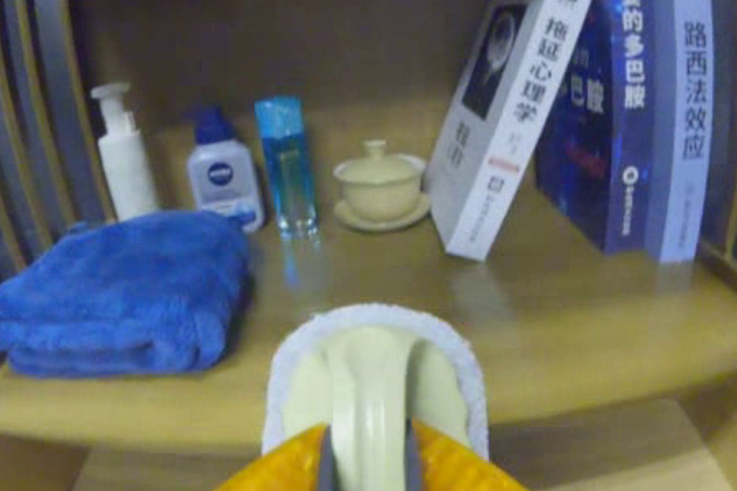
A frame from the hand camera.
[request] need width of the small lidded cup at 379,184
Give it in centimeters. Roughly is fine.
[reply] 7 centimeters
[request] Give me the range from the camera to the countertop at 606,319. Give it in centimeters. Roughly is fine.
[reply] 32 centimeters
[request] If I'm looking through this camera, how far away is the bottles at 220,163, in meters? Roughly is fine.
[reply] 0.47 meters
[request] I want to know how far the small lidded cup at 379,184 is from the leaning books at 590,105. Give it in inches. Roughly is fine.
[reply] 7 inches
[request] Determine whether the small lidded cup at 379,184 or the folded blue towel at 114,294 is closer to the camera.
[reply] the folded blue towel
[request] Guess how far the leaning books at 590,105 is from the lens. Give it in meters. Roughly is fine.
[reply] 0.38 meters
